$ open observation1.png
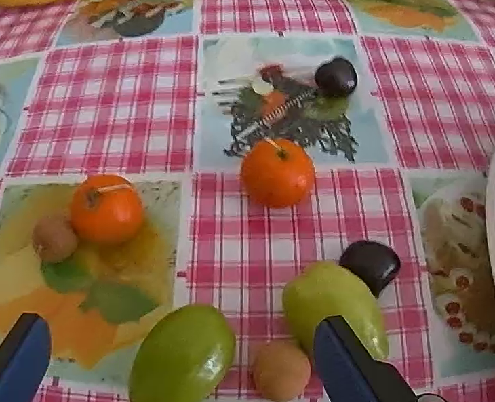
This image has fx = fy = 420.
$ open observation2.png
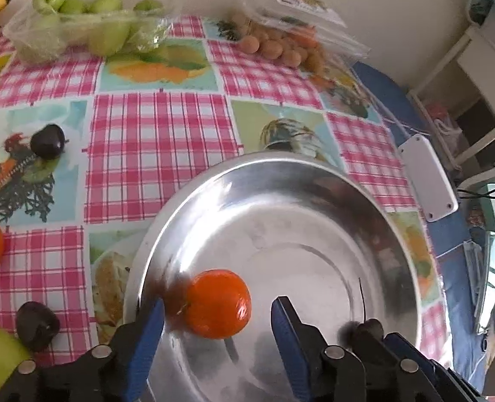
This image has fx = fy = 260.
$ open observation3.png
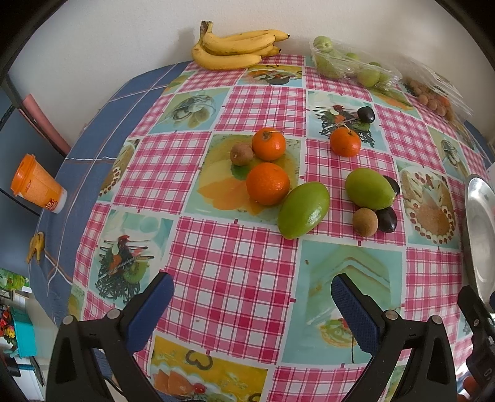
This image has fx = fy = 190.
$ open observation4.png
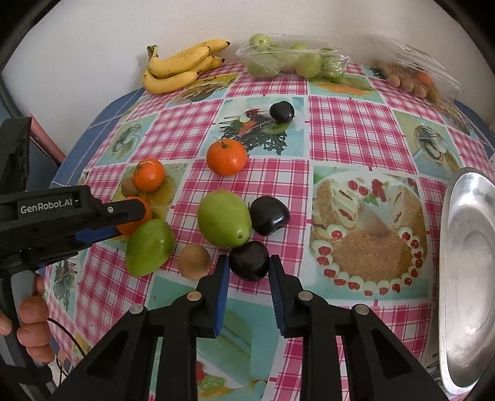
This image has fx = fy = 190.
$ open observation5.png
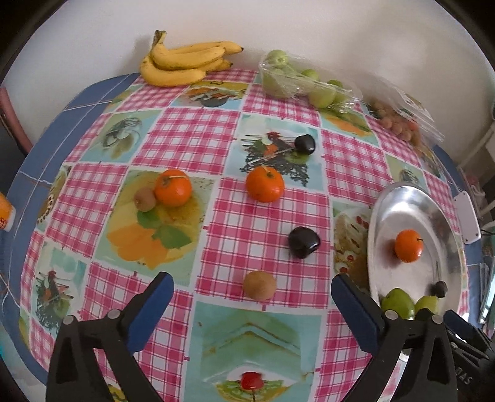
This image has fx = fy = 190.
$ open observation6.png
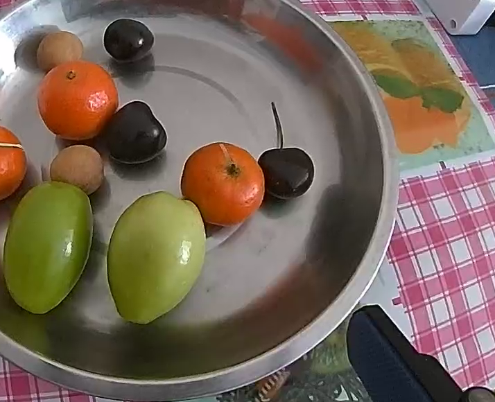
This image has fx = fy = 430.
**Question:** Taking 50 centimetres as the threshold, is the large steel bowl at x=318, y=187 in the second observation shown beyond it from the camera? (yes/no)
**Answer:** No

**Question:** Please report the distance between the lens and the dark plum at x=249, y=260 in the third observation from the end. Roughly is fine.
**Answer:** 12 centimetres

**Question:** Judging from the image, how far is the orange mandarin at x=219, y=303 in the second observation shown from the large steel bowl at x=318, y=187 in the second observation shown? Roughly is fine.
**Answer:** 13 centimetres

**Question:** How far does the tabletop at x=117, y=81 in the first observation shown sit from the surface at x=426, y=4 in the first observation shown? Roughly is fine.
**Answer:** 29 centimetres

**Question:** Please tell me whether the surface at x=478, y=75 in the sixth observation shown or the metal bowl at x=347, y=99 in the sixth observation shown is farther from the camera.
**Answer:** The surface at x=478, y=75 in the sixth observation shown

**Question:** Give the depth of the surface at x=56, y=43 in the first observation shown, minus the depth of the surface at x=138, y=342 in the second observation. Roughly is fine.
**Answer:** 23 centimetres

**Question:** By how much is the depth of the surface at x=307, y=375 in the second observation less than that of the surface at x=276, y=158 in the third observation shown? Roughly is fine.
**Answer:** 13 centimetres

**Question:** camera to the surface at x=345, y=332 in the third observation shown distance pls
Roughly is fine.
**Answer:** 13 centimetres

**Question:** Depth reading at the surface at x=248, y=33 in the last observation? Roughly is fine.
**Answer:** 24 centimetres

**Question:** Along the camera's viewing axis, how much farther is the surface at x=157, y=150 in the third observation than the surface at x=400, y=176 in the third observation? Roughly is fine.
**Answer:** 6 centimetres

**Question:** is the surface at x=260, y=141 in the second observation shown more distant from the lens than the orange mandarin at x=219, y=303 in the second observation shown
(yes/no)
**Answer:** Yes

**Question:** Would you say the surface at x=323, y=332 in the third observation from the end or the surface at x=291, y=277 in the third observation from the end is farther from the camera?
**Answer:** The surface at x=291, y=277 in the third observation from the end

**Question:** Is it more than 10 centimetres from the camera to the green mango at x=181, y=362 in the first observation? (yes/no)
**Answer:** Yes

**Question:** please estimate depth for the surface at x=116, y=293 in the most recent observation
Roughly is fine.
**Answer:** 16 centimetres

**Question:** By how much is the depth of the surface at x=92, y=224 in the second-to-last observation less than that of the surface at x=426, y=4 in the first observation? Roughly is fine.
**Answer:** 17 centimetres

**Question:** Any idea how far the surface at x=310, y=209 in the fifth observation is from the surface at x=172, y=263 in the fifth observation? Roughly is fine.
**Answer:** 15 centimetres

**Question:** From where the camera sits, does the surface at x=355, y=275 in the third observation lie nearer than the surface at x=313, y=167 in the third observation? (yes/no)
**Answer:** Yes

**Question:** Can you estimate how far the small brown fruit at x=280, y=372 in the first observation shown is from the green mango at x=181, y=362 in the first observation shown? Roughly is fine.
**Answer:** 4 centimetres

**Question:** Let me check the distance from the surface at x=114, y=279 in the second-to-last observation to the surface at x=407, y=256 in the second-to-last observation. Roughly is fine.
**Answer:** 32 centimetres

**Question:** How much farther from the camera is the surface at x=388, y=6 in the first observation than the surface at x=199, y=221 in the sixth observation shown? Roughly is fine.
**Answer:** 15 centimetres

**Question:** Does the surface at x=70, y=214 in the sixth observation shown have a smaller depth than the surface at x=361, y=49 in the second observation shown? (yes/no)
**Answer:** Yes

